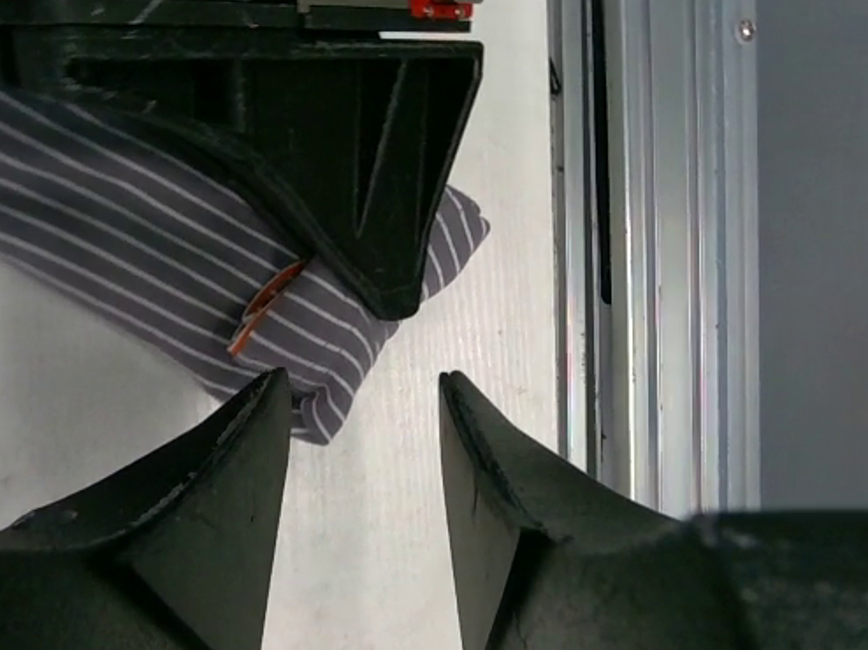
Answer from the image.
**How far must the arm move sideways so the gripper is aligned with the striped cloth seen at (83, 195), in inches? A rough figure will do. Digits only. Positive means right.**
-3

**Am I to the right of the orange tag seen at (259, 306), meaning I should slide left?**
Yes.

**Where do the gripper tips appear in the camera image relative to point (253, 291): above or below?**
Below.

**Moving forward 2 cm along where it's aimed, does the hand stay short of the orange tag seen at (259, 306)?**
Yes.

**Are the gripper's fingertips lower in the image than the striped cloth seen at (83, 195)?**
Yes.

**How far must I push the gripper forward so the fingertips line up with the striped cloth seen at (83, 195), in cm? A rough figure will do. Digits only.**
6

